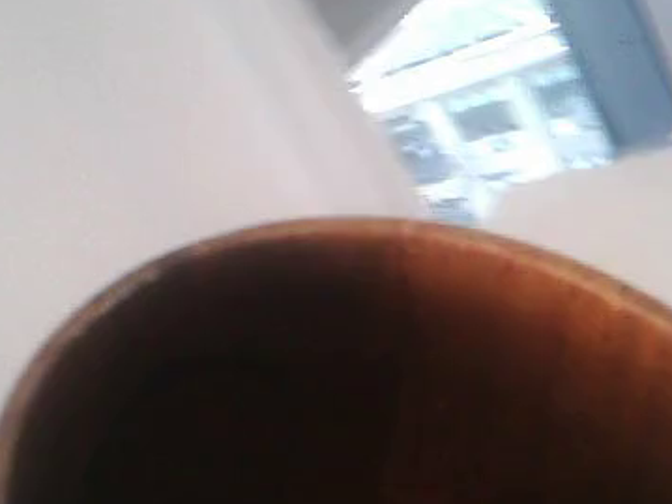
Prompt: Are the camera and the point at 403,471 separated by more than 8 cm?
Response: yes

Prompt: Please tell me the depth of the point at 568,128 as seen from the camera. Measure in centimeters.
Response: 244.2 cm

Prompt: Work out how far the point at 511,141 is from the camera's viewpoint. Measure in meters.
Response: 2.461 m

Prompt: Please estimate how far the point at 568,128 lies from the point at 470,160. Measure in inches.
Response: 10.5 in

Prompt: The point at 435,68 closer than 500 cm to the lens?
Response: yes

